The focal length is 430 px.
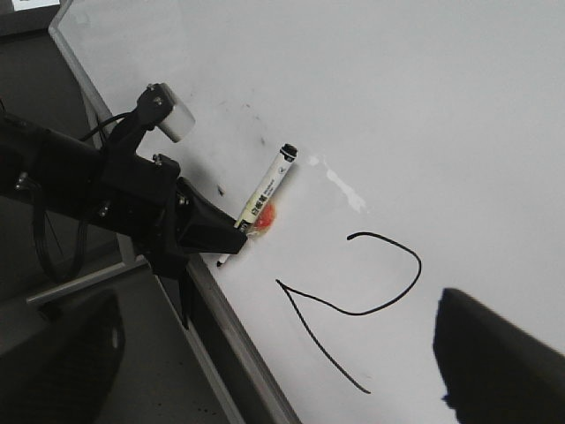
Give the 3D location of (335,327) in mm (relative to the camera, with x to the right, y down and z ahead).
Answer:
(39, 99, 345)

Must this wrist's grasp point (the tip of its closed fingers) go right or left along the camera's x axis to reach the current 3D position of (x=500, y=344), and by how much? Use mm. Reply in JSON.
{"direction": "right", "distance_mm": 40}

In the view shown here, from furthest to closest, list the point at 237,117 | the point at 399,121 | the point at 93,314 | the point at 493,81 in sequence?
the point at 237,117 > the point at 399,121 > the point at 493,81 > the point at 93,314

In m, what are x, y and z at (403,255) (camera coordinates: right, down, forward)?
(0.088, 0.040, 0.326)

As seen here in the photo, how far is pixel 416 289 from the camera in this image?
315 mm

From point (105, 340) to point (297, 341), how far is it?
291mm

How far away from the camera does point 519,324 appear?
0.28m

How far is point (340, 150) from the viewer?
1.240 feet

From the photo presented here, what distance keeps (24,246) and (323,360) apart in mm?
1122

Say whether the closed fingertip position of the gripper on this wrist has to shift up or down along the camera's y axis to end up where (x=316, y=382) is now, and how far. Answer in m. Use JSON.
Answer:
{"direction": "down", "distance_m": 0.110}

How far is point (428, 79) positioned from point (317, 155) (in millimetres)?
111

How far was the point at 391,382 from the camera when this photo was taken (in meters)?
0.31

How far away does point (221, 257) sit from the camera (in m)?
0.43

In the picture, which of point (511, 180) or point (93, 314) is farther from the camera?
point (511, 180)

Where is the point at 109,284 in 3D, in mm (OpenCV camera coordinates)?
(-559, 261, 1382)

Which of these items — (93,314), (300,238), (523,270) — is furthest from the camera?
(300,238)

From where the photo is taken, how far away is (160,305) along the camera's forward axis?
1362 mm

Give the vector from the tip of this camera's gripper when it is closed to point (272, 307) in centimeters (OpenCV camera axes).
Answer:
(-1.3, 6.1, 26.5)

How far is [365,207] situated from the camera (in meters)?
0.35

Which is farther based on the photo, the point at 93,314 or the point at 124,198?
the point at 124,198

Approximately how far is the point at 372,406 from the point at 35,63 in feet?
2.93

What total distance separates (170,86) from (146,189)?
0.826ft

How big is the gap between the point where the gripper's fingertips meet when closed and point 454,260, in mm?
221

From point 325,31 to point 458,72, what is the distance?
5.56 inches

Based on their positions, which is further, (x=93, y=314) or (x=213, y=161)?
(x=213, y=161)

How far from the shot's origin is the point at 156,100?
1.010 feet

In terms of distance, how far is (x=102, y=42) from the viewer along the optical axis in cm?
65.1
